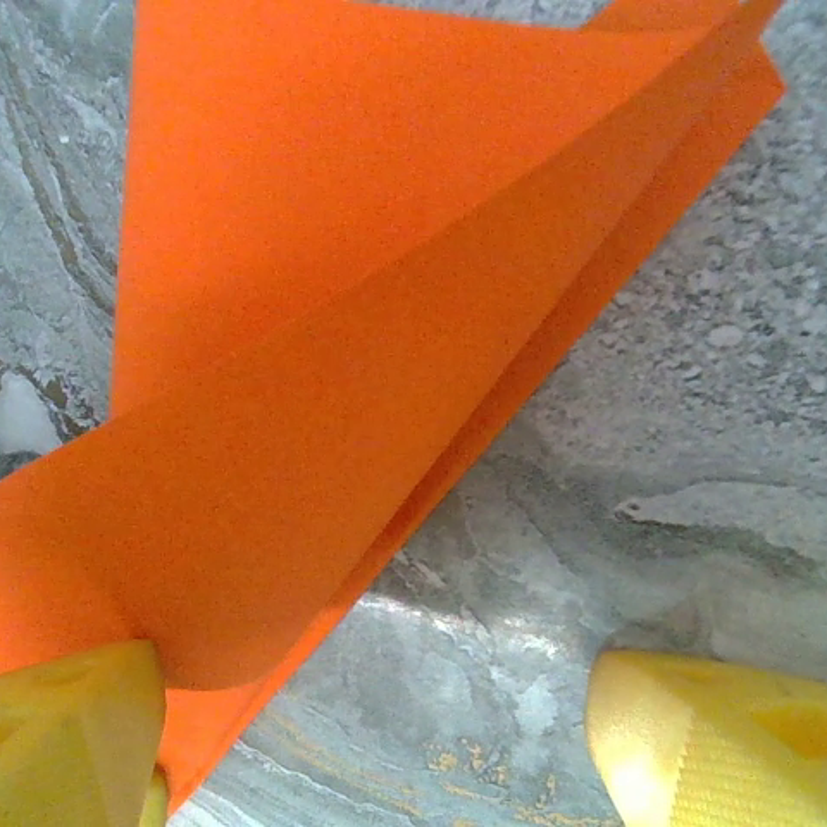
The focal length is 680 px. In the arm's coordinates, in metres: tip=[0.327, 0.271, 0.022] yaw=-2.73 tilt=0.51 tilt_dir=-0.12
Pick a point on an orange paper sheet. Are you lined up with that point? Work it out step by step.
Orange paper sheet: at (386, 205)
Where the gripper would land: (417, 637)
Error right in the picture ≈ -0.001 m
Error up in the picture ≈ 0.063 m
Picture right, in the arm's axes = (cos(yaw), sin(yaw)) = (cos(-2.73), sin(-2.73)) = (-0.916, -0.400)
Picture up, in the arm's axes = (-sin(yaw), cos(yaw)) = (0.400, -0.916)
Move = error right × picture right + error up × picture up = -0.001 × (-0.916, -0.400) + 0.063 × (0.400, -0.916) = (0.026, -0.057) m
Goal = tip + move = (0.327, 0.271) + (0.026, -0.057) = (0.353, 0.214) m
Distance to move = √(0.026² + (-0.057)²) = 0.063 m
Lined up (within 0.02 m)? 0.063 ≥ 0.02, so no
